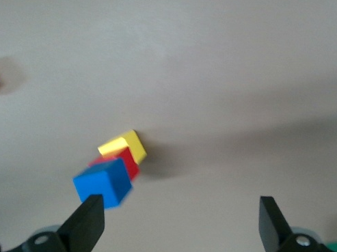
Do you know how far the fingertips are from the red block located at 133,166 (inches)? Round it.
The gap is 10 in.

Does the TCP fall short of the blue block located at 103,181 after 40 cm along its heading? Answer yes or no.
No

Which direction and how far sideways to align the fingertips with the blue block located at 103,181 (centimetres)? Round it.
It's 11 cm left.

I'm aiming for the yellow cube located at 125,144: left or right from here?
I'd say left.

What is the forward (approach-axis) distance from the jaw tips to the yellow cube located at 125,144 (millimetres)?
It's 254 mm.

